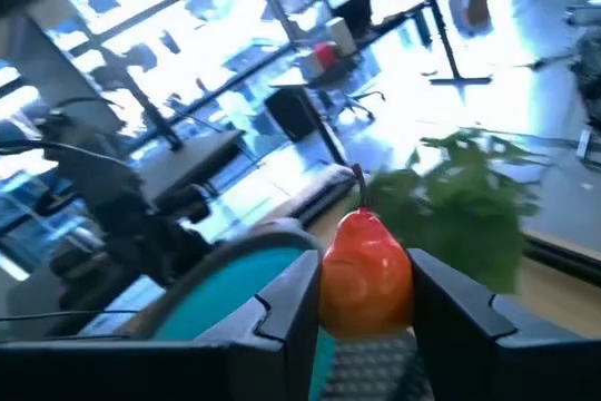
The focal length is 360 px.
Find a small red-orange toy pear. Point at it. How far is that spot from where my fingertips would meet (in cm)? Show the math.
Where the fingertips would meet: pixel (369, 262), depth ≈ 10.9 cm
Small red-orange toy pear: pixel (366, 273), depth ≈ 9.5 cm
Ahead = object depth - fingertip depth = 9.5 - 10.9 = -1.4 cm
Right of the fingertips ≈ -0.2 cm
Down from the fingertips ≈ 0.1 cm
Distance = sqrt(ahead^2 + right^2 + down^2) = sqrt((-1.4)^2 + (-0.2)^2 + 0.1^2) = 1.4 cm
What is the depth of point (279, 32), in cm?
351.9
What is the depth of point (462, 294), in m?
0.075
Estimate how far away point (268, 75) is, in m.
3.595
